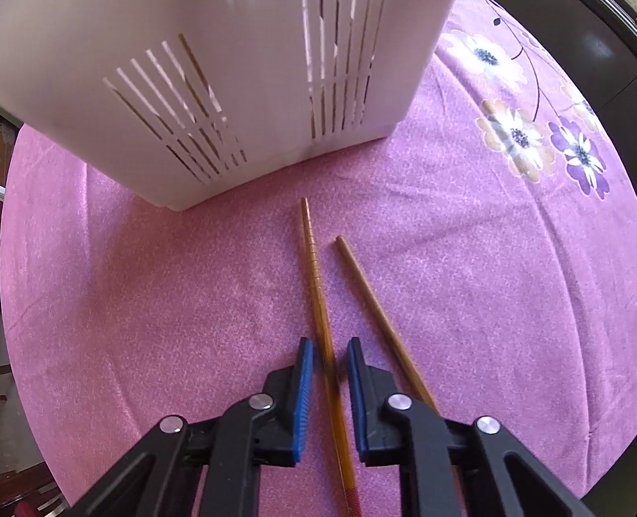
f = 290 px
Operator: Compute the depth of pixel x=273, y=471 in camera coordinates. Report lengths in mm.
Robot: The depth of pixel x=273, y=471 is 115 mm.
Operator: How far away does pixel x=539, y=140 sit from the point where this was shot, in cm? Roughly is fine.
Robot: The depth of pixel x=539, y=140 is 14 cm.
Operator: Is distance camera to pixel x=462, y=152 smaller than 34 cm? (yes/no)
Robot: yes
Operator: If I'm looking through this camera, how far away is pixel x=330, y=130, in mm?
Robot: The distance between the lens and pixel x=330, y=130 is 118 mm.
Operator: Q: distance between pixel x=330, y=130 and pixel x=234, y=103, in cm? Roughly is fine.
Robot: The straight-line distance between pixel x=330, y=130 and pixel x=234, y=103 is 5 cm.
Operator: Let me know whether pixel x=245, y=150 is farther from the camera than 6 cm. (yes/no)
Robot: yes
